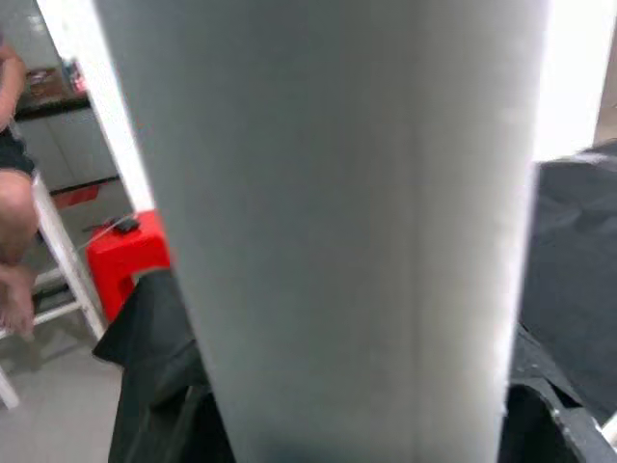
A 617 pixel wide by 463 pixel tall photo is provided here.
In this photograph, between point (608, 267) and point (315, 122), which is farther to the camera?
point (608, 267)

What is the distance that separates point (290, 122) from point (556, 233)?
38.0 centimetres

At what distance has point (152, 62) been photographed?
0.05 m

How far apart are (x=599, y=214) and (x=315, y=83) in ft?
1.39

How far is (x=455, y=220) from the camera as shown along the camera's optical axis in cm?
5.0

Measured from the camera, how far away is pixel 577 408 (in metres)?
0.06

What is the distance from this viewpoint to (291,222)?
0.164 feet

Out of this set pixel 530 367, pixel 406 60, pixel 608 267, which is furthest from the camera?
pixel 608 267

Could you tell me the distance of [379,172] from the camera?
4.7 cm

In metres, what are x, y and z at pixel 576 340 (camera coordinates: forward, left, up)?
(0.242, -0.167, -0.070)

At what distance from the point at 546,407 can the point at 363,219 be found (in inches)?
1.81

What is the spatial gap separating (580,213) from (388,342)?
1.338 ft

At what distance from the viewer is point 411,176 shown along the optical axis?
0.155 ft

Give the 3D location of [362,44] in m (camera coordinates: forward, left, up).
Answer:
(0.043, -0.006, 0.020)

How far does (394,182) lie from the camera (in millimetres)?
47

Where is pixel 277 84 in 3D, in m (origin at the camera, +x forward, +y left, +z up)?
(0.045, 0.004, 0.017)

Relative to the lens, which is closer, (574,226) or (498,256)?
(498,256)

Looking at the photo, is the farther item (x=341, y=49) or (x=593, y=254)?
(x=593, y=254)

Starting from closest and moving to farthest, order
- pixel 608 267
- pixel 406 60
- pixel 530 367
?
1. pixel 406 60
2. pixel 530 367
3. pixel 608 267

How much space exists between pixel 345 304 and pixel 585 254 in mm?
344

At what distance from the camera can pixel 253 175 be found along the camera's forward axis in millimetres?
49

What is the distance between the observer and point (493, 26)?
4.3 centimetres
